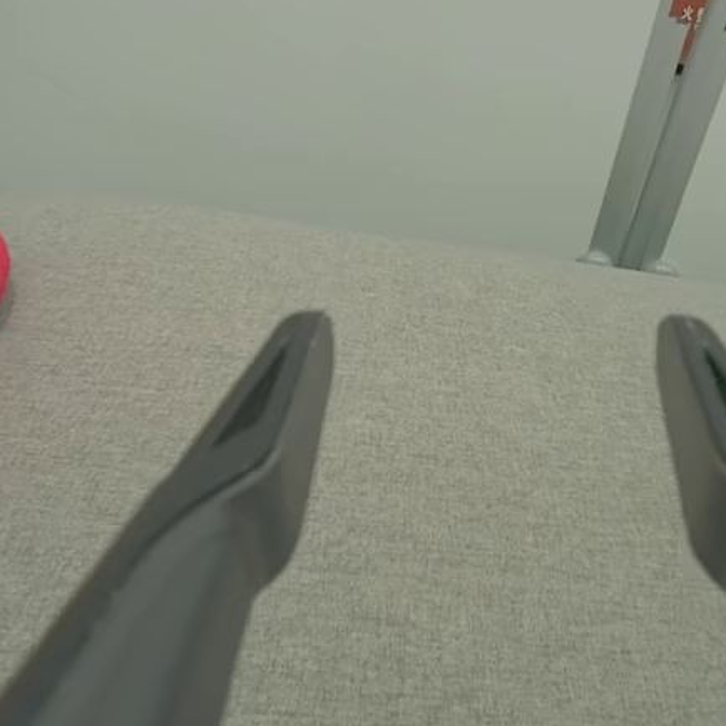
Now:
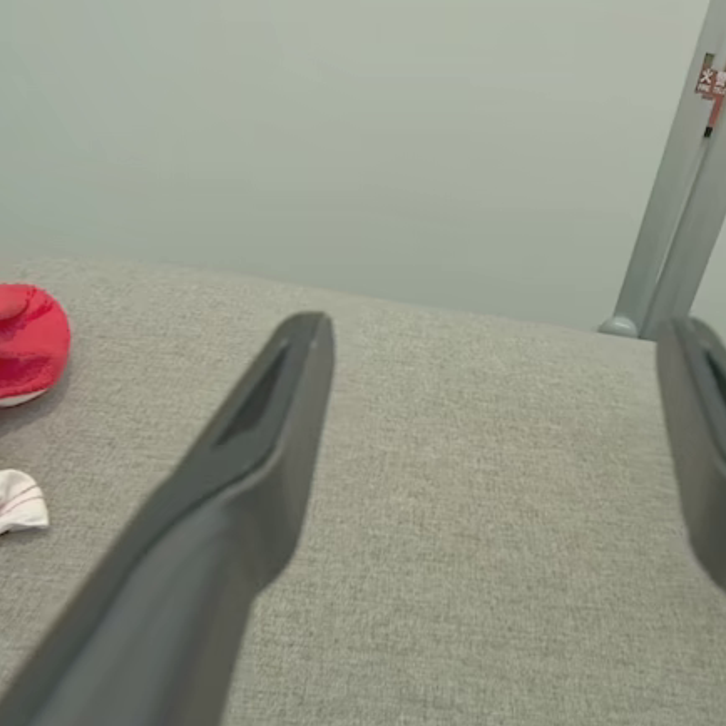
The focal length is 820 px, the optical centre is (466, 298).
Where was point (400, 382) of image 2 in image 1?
[360, 307]
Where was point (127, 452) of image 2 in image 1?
[71, 379]
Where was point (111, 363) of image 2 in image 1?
[56, 292]
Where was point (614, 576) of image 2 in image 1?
[577, 493]
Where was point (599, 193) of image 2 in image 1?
[572, 123]
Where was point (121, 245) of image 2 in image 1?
[81, 185]
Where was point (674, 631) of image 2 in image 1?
[637, 546]
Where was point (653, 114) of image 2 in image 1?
[626, 40]
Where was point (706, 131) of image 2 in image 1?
[681, 57]
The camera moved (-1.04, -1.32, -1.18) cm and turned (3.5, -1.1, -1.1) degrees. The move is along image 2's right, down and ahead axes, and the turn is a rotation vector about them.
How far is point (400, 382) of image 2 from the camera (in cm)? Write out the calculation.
Match in image 1: (360, 307)
Lens distortion: small
Without the rotation = (360, 307) rotated by (-3.5, 1.1, 1.1) degrees = (375, 355)
Shift in y = 355 − 382 = -27 px
Pixels from centre = 355 − 298 = 57 px
Depth = (focal length × move down − pixels from centre × move ahead) / shift = (820 × (-1.32) − 57 × (-1.18)) / (-27) = (-1082.4 − (-67.26)) / (-27) = -1015.14 / (-27) = 37.6 cm
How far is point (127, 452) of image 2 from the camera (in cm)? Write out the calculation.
Match in image 1: (71, 379)
Lens distortion: small
Without the rotation = (71, 379) rotated by (-3.5, 1.1, 1.1) degrees = (85, 422)
Shift in x = 85 − 127 = -42 px
Pixels from centre = 85 − 466 = -381 px
Depth = (focal length × move right − pixels from centre × move ahead) / shift = (820 × (-1.04) − (-381) × (-1.18)) / (-42) = (-852.8 − 449.58) / (-42) = -1302.38 / (-42) = 31.0 cm
